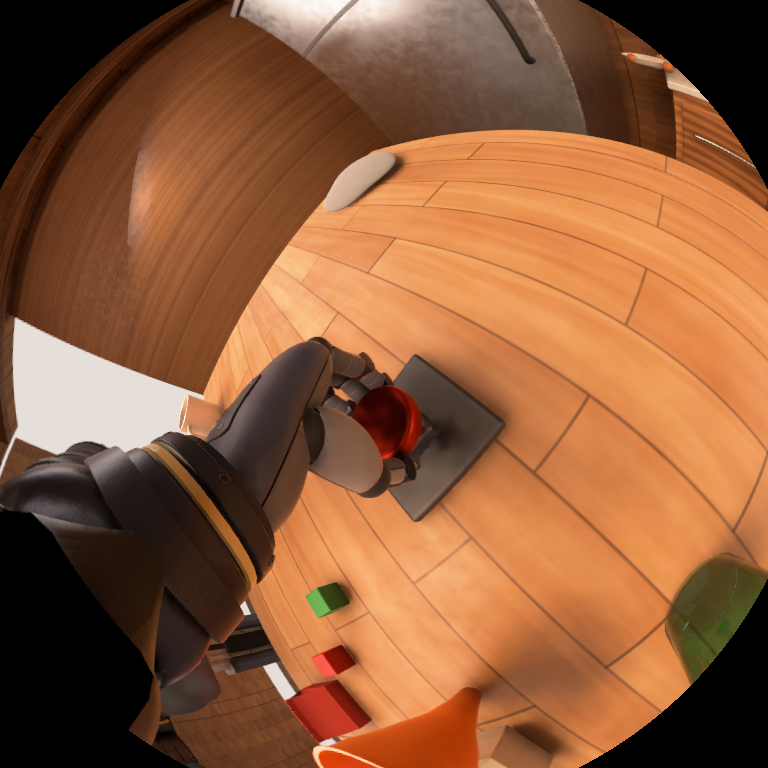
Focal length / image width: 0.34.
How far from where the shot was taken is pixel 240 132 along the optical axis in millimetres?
1104

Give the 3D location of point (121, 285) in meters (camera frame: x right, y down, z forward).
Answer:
(-2.119, -0.795, 1.208)

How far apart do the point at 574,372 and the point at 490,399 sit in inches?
2.86

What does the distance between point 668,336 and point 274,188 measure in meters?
2.432

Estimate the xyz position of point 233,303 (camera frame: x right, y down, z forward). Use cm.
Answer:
(-133.4, -71.4, 195.9)

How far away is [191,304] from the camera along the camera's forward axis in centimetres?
171.8

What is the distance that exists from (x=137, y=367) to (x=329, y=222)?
241.8cm

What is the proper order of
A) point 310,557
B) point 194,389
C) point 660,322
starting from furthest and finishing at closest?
point 194,389
point 310,557
point 660,322

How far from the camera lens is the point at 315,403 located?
0.347 feet

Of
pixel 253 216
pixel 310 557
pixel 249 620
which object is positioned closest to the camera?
pixel 310 557

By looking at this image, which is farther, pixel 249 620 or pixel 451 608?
pixel 249 620

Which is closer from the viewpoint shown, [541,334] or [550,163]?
[541,334]

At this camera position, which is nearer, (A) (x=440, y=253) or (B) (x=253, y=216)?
(A) (x=440, y=253)

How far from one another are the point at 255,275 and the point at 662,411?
96.94 inches

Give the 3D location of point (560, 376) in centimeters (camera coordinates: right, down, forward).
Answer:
(13.5, -0.6, 16.7)

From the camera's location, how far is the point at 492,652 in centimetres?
11.5

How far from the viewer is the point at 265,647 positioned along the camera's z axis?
36.3 cm

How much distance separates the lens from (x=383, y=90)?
743 mm

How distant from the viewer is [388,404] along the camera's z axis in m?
0.176

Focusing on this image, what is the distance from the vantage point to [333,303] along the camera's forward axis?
1.234 feet

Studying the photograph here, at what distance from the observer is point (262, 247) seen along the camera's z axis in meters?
1.838

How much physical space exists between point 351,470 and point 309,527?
229 millimetres

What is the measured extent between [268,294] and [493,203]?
1.776 ft
